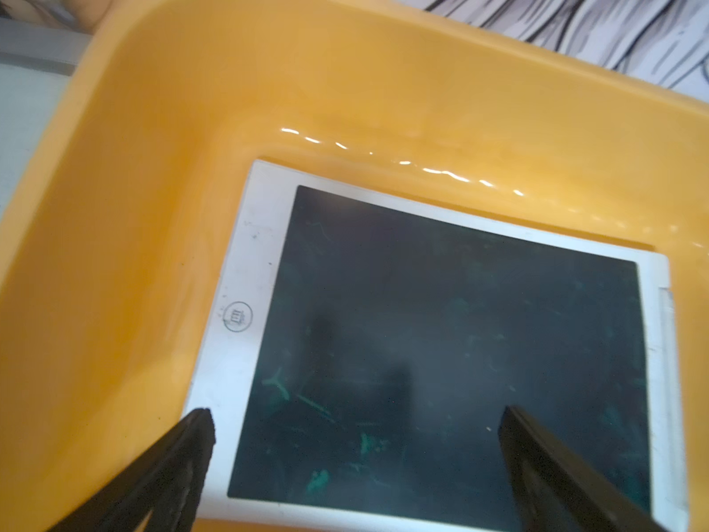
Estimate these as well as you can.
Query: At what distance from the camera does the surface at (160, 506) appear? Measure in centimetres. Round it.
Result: About 8 centimetres.
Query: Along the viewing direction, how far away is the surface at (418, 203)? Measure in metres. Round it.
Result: About 0.16 metres.
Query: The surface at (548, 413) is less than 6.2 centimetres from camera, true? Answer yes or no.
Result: No.
